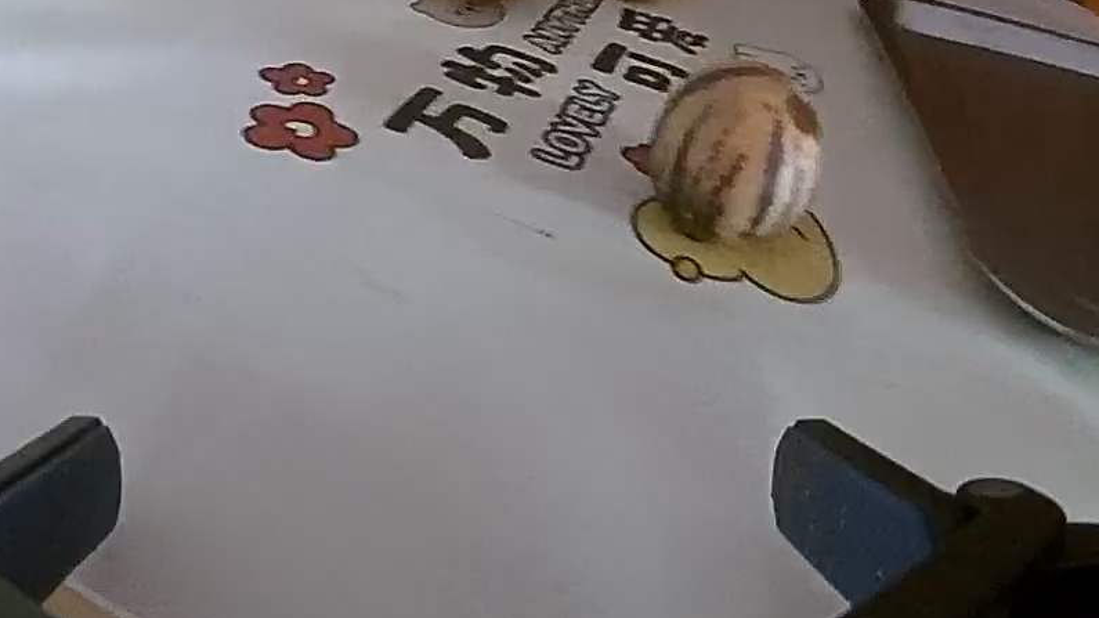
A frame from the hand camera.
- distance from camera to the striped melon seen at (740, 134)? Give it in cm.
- Estimated at 25.6 cm.
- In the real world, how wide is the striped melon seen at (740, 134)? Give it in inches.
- Roughly 1.8 in.
